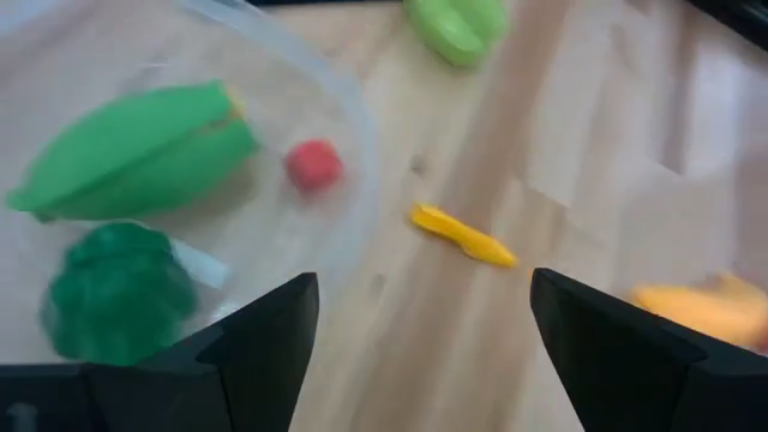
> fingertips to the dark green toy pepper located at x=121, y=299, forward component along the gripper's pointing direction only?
About 0.4 in
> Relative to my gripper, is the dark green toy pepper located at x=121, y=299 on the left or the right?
Left
